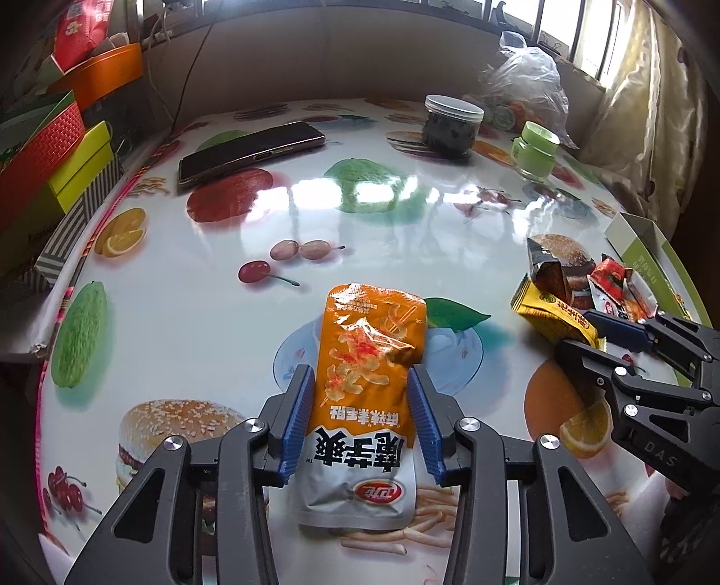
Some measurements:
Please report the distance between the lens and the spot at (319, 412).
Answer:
4.2 inches or so.
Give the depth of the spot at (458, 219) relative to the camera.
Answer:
About 8.0 inches from the camera.
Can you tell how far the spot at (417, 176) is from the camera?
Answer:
Somewhere near 9.3 inches.
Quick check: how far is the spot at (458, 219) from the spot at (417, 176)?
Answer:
approx 2.6 inches
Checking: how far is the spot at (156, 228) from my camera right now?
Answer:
7.3 inches or so.
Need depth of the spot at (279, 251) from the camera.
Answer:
The spot at (279, 251) sits about 6.8 inches away.
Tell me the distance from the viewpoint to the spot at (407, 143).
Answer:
It's about 11.1 inches away.
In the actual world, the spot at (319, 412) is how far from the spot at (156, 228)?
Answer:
They're about 8.1 inches apart.
